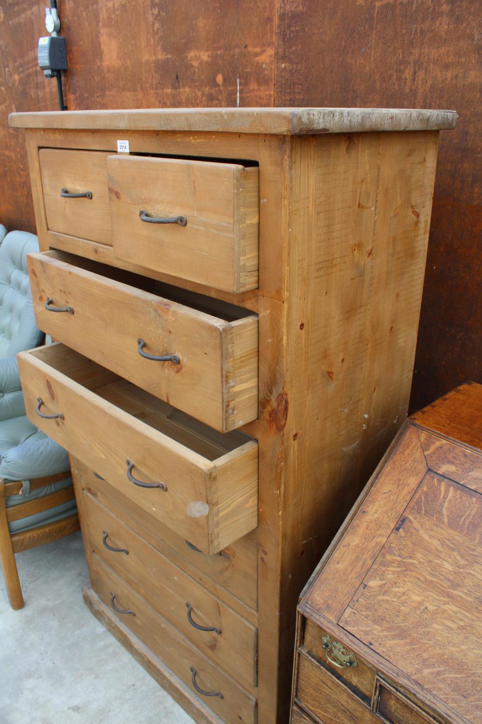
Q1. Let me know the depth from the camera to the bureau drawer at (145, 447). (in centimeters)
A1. 176 cm

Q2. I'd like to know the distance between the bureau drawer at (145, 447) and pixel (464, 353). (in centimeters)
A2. 83 cm

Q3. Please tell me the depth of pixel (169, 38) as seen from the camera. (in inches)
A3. 103 in

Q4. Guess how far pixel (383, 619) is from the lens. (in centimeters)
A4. 155 cm

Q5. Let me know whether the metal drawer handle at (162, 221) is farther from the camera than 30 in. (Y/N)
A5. Y

